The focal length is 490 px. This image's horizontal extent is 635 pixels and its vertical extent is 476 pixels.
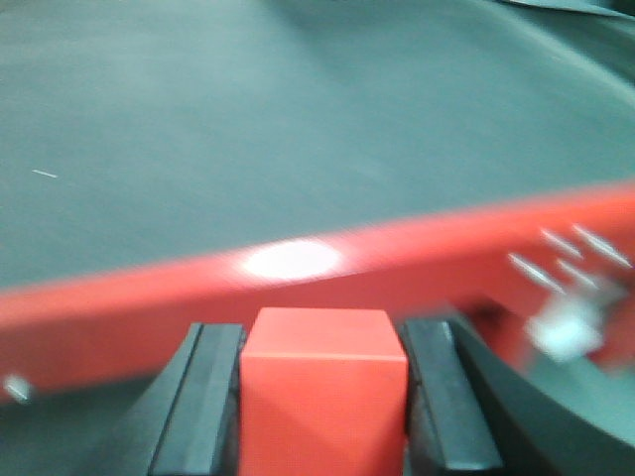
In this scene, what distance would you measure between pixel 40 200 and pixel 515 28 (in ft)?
2.738

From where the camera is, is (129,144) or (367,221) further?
(129,144)

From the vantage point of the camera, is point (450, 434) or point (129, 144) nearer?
point (450, 434)

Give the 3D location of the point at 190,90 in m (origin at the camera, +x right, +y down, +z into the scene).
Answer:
(-0.177, -0.183, 0.689)

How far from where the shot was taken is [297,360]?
0.097 meters

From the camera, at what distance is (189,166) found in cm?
55.7

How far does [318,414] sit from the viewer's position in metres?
0.098

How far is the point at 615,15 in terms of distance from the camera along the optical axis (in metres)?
0.926

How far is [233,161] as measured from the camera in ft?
1.855

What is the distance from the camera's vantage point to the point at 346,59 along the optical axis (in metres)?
0.782

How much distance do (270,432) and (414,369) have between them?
0.032 metres

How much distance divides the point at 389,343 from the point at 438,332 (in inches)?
0.43

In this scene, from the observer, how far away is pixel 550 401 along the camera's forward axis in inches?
3.23

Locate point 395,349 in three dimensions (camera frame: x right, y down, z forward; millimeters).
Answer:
(16, 26, 99)

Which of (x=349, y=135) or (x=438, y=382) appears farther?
(x=349, y=135)

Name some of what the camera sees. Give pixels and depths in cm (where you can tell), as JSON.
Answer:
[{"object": "magnetic block", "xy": [322, 392], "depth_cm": 9.8}, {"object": "metal bracket", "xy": [566, 297]}, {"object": "red metal beam", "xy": [299, 283]}]

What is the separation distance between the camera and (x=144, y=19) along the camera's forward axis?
0.870 meters

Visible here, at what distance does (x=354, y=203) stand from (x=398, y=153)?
0.374 feet
